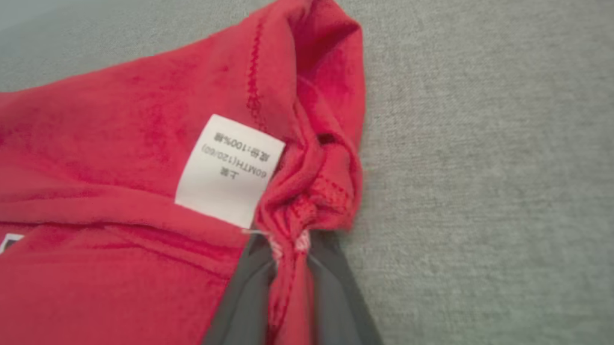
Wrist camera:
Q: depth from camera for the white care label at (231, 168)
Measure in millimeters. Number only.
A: 87
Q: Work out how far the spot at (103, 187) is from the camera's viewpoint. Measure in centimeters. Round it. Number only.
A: 10
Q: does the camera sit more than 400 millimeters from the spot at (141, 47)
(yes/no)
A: no
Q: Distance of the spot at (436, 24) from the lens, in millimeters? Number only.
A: 135
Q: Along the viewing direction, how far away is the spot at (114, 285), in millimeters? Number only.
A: 86
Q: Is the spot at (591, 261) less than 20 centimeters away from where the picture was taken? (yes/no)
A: yes
